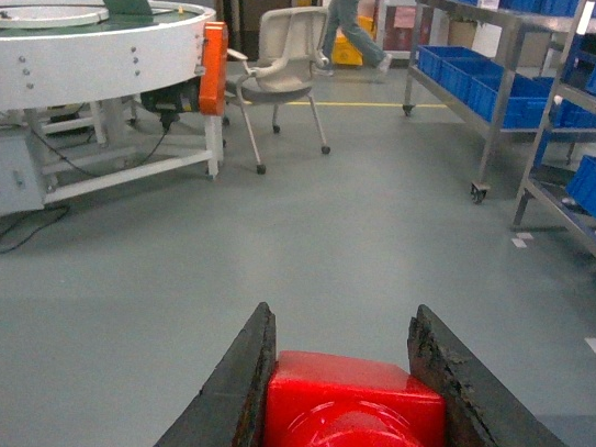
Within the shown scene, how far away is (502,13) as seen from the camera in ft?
6.664

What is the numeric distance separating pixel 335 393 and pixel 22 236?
228.4 centimetres

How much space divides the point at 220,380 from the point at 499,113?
7.559ft

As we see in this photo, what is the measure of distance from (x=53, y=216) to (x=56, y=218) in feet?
0.056

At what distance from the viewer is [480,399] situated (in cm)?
6.9

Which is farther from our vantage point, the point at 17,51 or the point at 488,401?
the point at 17,51

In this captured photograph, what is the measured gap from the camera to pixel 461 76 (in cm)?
257.8

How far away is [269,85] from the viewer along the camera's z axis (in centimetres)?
242.6

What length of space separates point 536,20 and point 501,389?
2.248m

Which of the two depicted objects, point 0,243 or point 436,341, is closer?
point 436,341

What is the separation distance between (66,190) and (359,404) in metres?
2.212

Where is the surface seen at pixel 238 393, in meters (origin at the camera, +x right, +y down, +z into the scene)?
(-0.009, 0.027, 0.069)

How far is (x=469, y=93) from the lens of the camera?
2485 millimetres

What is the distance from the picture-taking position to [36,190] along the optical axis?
1821 millimetres

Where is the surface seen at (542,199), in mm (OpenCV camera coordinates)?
(1038, -102, 1860)

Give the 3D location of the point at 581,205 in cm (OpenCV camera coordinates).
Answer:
(118.4, -7.3, 182.9)

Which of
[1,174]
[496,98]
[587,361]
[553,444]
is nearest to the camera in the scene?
[553,444]

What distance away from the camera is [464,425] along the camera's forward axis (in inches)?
2.75

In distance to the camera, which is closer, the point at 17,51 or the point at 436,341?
the point at 436,341

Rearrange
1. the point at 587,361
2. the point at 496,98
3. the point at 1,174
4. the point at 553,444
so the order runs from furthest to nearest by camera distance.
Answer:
the point at 496,98 > the point at 1,174 > the point at 587,361 > the point at 553,444

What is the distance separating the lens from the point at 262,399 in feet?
0.256

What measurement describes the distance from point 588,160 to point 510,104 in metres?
0.494

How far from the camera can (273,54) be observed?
2.327m
